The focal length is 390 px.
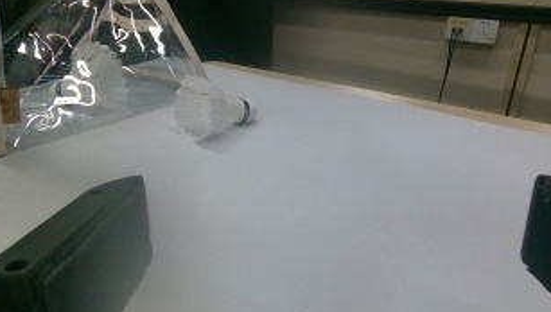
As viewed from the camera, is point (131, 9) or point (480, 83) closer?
point (131, 9)

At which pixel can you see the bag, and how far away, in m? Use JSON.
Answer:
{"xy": [29, 56], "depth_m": 0.365}

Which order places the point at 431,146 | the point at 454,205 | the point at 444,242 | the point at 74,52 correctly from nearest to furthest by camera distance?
the point at 444,242 < the point at 454,205 < the point at 431,146 < the point at 74,52

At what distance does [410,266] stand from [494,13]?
110.8 cm

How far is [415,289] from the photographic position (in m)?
0.20

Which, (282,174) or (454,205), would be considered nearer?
(454,205)

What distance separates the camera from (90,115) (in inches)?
16.05

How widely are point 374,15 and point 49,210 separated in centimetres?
121.2

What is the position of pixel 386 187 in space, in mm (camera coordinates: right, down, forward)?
(84, 24, 287)

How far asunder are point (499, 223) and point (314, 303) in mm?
141

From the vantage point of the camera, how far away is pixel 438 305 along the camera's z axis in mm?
184

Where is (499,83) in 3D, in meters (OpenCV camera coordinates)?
(0.665, -0.215, 1.112)

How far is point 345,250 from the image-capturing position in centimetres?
22.5

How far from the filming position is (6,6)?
34.7 centimetres

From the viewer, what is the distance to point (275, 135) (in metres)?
0.38

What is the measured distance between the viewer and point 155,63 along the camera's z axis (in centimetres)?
46.6

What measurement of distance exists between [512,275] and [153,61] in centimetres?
41.3

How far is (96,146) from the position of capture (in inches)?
14.37

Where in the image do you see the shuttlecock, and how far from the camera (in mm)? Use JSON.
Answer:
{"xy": [210, 110], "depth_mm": 359}
